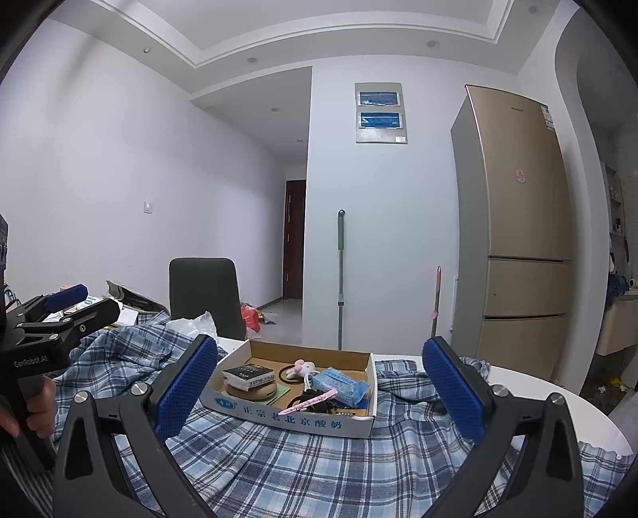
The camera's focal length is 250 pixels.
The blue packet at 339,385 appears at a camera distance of 30.3 centimetres.
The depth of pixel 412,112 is 128.8 centimetres.
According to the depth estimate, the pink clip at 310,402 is 26.2 centimetres from the camera.
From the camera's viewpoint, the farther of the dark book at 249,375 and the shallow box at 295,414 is the dark book.
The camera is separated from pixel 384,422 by 27.3 centimetres.
